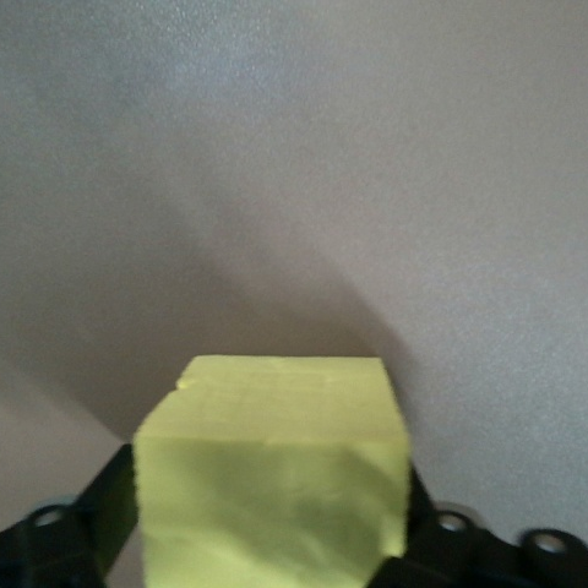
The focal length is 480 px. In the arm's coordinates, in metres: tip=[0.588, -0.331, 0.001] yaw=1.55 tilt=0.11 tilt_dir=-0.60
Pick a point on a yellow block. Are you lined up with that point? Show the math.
Yellow block: pixel (272, 484)
Spot straight below the gripper: (266, 468)
Error right in the image ≈ 0.009 m
Error up in the image ≈ 0.031 m, ignoring height (the point only appears below the landing spot because of the viewpoint)
Image right, in the arm's axes = (cos(yaw), sin(yaw)) = (cos(1.55), sin(1.55)) = (0.021, 1.000)
Image up, in the arm's axes = (-sin(yaw), cos(yaw)) = (-1.000, 0.021)
Move = error right × image right + error up × image up = 0.009 × (0.021, 1.000) + 0.031 × (-1.000, 0.021) = (-0.031, 0.010) m
New position = tip + move = (0.588, -0.331) + (-0.031, 0.010) = (0.557, -0.321) m
Length of the move = √((-0.031)² + 0.010²) = 0.033 m
Lined up (within 0.02 m)? 0.033 ≥ 0.02, so no
